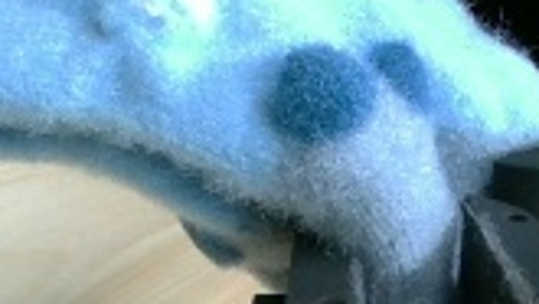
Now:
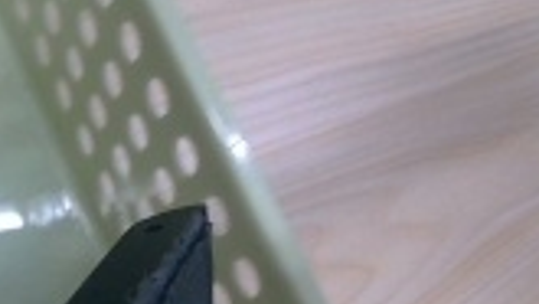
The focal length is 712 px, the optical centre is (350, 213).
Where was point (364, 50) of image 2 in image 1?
out of view
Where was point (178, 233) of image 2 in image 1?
on the gripper
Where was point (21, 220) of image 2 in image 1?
out of view
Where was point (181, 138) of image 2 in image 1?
out of view
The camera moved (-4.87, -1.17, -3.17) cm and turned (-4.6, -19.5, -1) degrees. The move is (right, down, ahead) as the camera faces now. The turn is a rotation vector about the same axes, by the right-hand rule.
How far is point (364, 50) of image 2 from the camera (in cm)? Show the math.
In image 1: out of view, so can't triangulate
Estimated depth ≈ 29.1 cm
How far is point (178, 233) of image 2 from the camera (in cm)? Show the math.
In image 1: it moves with the camera, so can't triangulate
Estimated depth ≈ 9.0 cm
